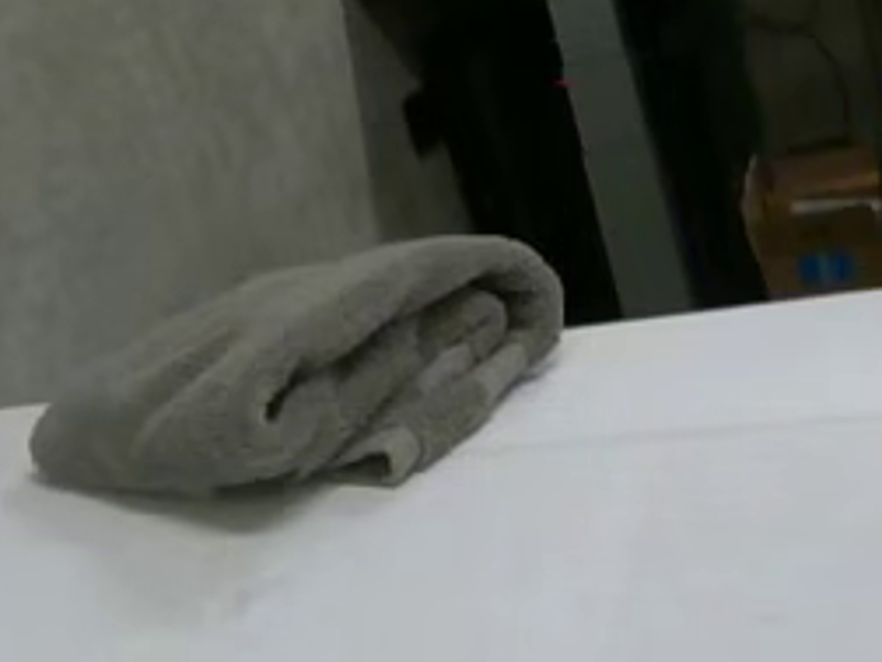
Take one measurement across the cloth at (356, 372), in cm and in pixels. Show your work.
Actual size ≈ 27.7 cm
Opposite edges: (31, 446), (557, 327)
Size in pixels = √((557 - 31)² + (446 - 327)²) = 539 px
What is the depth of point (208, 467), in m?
0.600
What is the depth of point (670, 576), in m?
0.474
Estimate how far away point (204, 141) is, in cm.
136.9
